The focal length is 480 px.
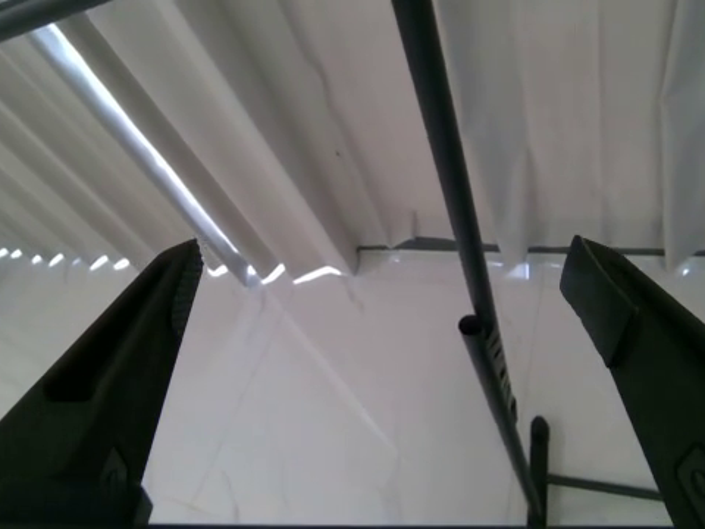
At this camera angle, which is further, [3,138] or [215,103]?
[3,138]

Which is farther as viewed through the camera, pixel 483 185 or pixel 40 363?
pixel 40 363

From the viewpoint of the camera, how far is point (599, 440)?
103.8cm

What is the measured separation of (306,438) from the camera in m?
1.284

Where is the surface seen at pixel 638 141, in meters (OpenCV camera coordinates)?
(0.635, -0.273, 1.061)

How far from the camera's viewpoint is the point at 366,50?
108.1 cm

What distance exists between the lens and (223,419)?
141.0 cm

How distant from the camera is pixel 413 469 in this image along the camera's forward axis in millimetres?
1137

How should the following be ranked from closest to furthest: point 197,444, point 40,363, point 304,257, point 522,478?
1. point 522,478
2. point 197,444
3. point 304,257
4. point 40,363

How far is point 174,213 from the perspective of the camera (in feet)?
5.250

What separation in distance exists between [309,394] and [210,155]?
2.392ft

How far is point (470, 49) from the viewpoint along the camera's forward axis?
99.3 cm

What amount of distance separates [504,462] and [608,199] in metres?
0.698

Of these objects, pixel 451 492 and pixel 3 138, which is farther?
pixel 3 138

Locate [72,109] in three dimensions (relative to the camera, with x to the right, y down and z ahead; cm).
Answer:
(-80.2, -44.4, 133.8)

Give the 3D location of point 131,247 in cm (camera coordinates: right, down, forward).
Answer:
(-89.7, -6.8, 190.6)

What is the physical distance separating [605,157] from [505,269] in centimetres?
40.3

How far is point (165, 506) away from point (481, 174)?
123.2 cm

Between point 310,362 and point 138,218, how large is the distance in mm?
863

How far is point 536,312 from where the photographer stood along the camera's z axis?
50.30 inches

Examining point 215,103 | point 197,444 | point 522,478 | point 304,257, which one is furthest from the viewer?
point 304,257

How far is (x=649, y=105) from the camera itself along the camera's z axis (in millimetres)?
986

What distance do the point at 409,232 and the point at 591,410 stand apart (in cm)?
72.8
